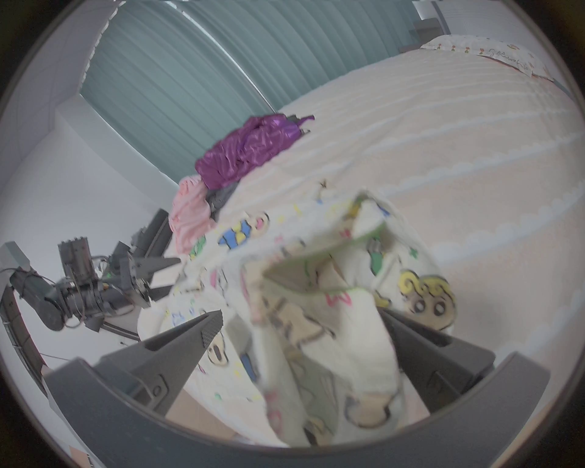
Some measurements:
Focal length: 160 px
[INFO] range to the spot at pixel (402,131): 16.3 cm
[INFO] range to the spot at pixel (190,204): 32.5 cm
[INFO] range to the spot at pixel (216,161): 37.9 cm
